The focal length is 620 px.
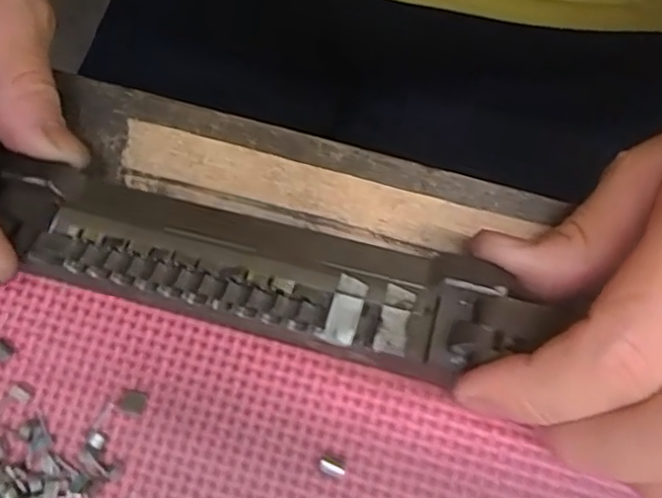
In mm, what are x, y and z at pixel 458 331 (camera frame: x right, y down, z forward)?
(33, 21, 162)

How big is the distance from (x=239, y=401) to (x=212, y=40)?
1.025ft

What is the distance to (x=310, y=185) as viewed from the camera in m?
0.200

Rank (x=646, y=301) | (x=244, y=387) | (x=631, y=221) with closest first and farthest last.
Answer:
(x=646, y=301)
(x=631, y=221)
(x=244, y=387)

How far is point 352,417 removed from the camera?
0.580 feet

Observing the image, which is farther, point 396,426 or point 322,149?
point 322,149

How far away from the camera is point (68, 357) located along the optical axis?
18.5cm

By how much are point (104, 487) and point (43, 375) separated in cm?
3.6

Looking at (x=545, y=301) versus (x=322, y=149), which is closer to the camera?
(x=545, y=301)

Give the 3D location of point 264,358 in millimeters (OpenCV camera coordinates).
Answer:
(-19, 31, 181)

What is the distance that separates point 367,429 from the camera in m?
0.176

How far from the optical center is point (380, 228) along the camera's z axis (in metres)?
0.197

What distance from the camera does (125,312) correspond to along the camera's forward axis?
0.186 metres

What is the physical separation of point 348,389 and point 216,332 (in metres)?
0.042

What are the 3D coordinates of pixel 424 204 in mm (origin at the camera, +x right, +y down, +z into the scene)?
(30, -14, 196)

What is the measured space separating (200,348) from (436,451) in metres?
0.073

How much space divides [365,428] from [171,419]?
0.181 ft

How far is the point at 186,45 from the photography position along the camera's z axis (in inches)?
16.65

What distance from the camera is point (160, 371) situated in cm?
18.3

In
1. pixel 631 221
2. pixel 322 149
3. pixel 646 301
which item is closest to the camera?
pixel 646 301

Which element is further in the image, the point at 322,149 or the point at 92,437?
the point at 322,149

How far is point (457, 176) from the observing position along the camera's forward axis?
19.7 centimetres

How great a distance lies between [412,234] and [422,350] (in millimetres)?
45
